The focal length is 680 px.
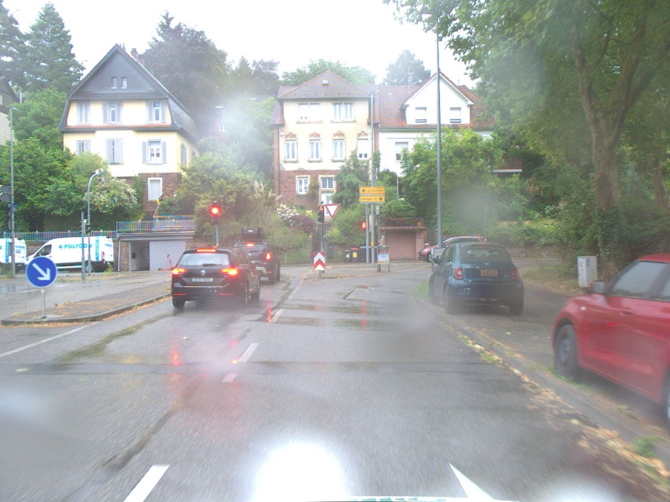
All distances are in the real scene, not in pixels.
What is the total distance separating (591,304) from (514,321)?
20.1ft

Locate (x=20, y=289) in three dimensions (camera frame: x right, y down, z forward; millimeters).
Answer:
(-6209, 727, 13583)

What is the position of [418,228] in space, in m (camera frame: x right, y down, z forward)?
(6.29, -1.63, 51.02)

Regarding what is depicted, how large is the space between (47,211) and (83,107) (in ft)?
38.6

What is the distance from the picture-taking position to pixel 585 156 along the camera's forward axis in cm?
2786

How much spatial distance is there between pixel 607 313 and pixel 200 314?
1019 centimetres

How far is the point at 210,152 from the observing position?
173 ft

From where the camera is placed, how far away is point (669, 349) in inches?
212

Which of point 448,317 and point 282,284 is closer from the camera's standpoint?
point 448,317

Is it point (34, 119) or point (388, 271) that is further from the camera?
point (34, 119)

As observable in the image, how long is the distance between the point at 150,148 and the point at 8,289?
4801cm

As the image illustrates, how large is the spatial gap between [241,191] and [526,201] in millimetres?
23033

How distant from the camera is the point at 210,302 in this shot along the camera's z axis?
15763 mm

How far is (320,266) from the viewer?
29.6 meters

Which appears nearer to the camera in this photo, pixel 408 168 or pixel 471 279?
pixel 471 279

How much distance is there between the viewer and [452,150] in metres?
52.4

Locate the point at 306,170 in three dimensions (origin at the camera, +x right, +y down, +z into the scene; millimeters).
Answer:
(-2526, -6798, 59425)

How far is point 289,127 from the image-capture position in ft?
195

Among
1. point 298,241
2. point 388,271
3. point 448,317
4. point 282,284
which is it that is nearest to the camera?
point 448,317

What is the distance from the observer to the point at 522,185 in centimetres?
5495

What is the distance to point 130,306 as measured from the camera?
1592 cm

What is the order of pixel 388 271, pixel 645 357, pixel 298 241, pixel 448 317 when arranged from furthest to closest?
pixel 298 241
pixel 388 271
pixel 448 317
pixel 645 357

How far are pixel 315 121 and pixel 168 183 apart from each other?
13.8 meters
